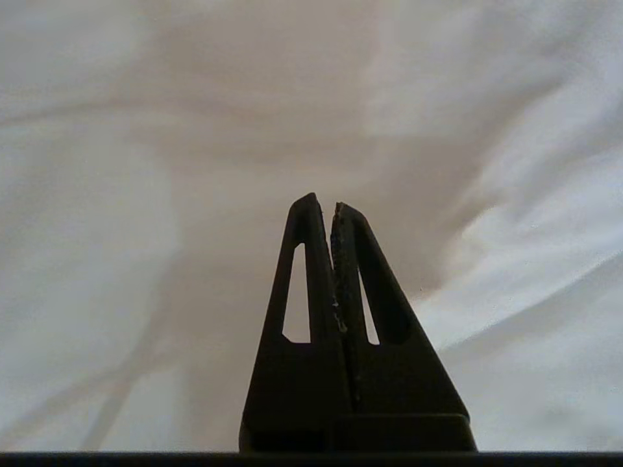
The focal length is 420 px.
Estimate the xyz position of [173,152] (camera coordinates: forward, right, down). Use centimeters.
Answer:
(17.6, -5.9, -3.5)

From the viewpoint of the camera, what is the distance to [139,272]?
0.189 m

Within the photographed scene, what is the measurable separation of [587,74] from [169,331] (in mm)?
201

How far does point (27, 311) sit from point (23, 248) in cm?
3.1

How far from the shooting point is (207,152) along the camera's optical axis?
17.4 centimetres

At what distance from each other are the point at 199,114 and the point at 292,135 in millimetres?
40

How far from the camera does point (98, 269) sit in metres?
0.193

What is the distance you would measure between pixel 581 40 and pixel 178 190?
167 millimetres

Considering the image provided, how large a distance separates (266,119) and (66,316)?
13.6cm

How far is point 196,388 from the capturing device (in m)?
0.189

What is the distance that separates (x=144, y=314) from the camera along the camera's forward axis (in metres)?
0.191

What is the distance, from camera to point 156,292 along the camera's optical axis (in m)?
0.189

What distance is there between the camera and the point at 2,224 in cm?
19.3

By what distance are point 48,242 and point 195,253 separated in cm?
7.6

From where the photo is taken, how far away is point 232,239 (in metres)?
0.179

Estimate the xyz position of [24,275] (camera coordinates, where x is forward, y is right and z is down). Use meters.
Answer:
(0.197, -0.139, 0.021)

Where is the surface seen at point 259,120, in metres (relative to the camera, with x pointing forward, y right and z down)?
(0.169, -0.021, -0.046)

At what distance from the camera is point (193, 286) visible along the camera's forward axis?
18.5 centimetres
